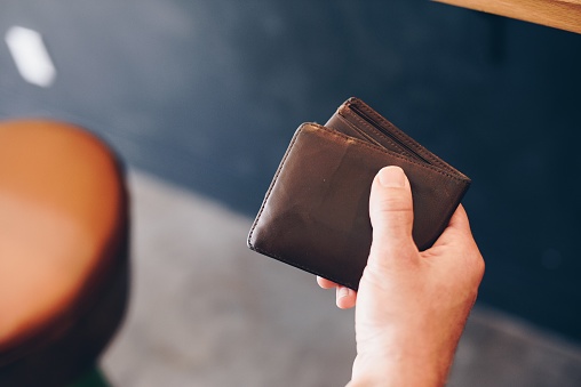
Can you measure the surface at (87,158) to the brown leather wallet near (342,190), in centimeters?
25
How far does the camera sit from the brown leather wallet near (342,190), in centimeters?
64
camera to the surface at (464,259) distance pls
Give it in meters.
0.64
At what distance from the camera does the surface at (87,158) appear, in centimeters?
80
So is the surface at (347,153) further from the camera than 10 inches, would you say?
yep
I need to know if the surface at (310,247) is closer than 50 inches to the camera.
yep
